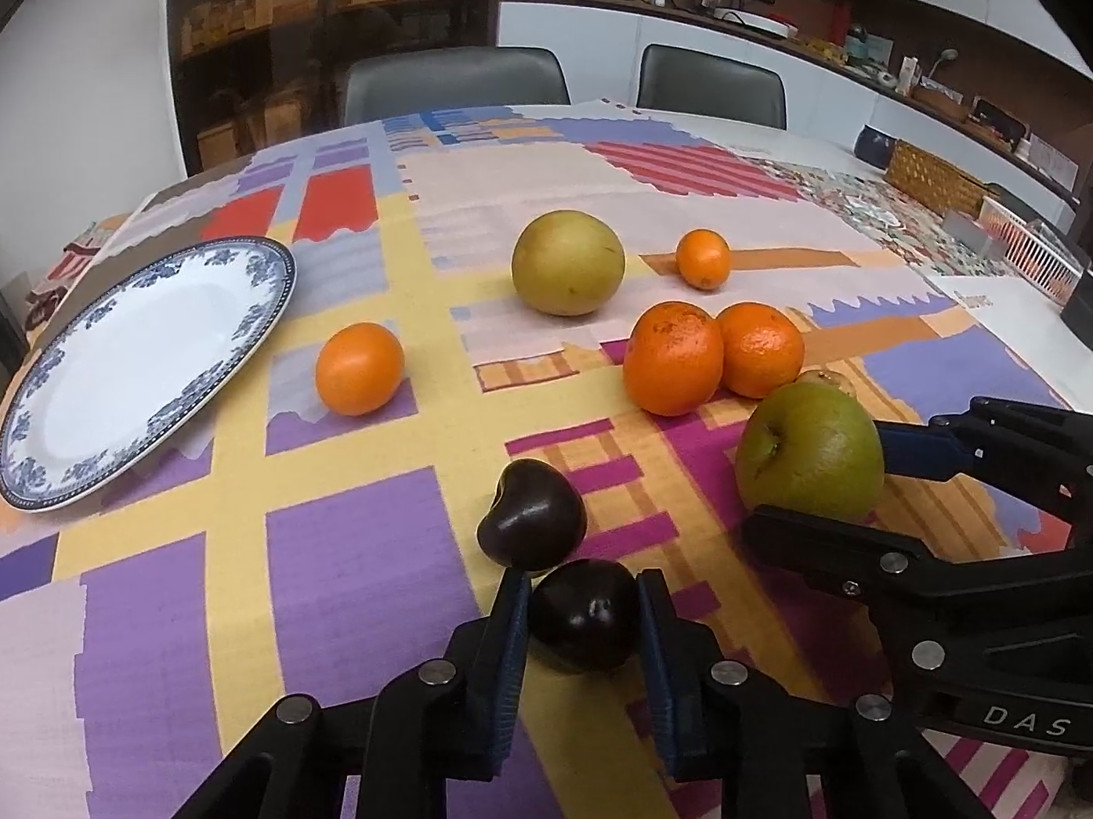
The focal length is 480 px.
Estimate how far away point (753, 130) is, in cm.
67.9
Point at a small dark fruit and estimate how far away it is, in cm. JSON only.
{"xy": [585, 608], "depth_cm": 10.5}
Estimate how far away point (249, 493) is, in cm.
13.8
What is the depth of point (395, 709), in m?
0.07
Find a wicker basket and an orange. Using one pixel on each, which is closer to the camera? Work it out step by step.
Wicker basket: at (933, 181), depth ≈ 55.6 cm
Orange: at (672, 361), depth ≈ 15.2 cm
Depths: 15.2 < 55.6
Closer: orange
